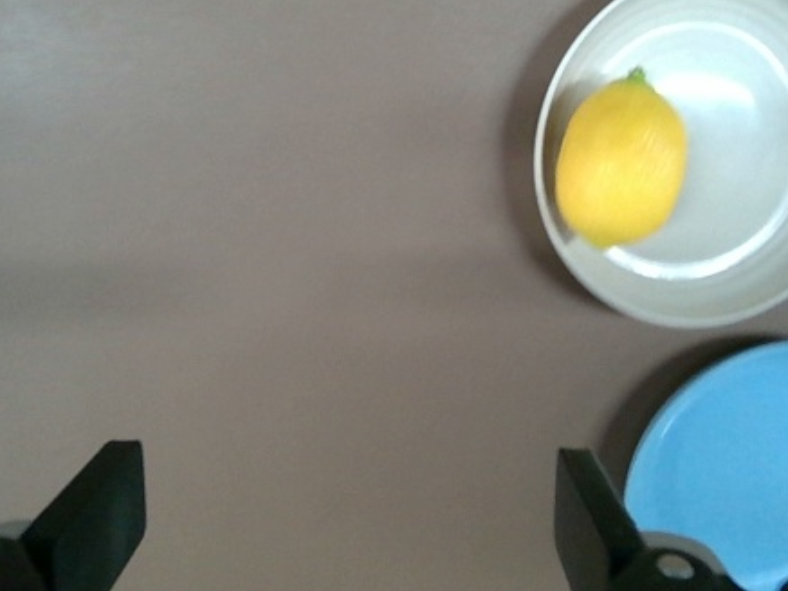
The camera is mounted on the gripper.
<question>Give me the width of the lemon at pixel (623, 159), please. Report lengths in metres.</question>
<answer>about 0.077 m</answer>
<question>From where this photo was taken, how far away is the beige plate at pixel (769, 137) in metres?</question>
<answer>about 0.398 m</answer>
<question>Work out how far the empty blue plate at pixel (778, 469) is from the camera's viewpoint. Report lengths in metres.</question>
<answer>about 0.439 m</answer>
